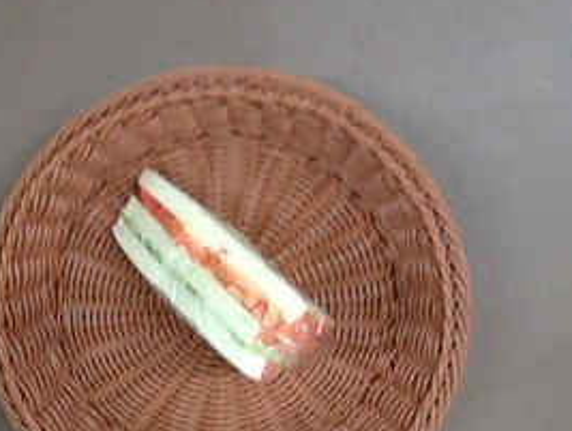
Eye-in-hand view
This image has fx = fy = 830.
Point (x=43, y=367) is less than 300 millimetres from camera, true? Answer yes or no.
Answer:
no
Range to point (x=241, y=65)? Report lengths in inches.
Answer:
21.3 inches or so.
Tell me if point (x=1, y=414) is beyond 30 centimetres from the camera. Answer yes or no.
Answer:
yes
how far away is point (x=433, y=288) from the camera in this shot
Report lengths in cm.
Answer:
Its depth is about 51.5 centimetres.
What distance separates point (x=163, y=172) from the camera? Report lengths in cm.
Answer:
It's 52.7 centimetres away.
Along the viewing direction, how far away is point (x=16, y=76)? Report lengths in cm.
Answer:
I'd say 53.2 centimetres.
